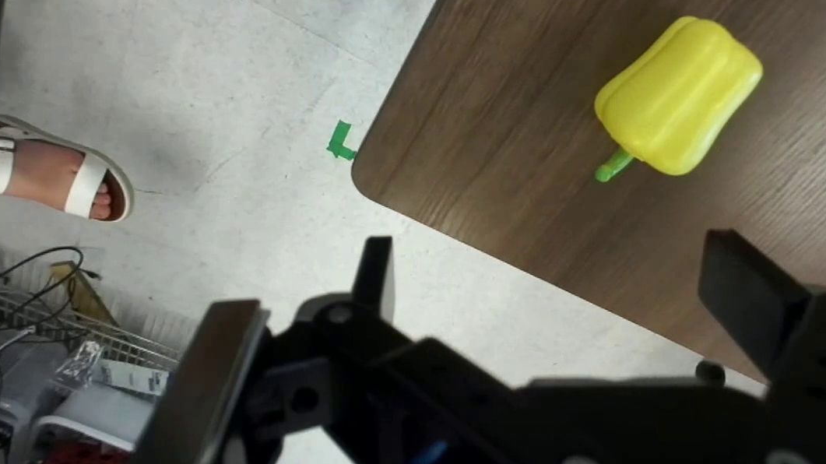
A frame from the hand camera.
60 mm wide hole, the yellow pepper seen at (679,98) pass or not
yes
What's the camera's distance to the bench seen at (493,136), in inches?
about 11 in
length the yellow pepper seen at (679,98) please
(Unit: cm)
about 9 cm
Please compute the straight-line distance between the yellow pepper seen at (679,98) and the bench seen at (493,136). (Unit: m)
about 0.09 m
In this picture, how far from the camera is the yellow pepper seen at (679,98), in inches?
about 9 in
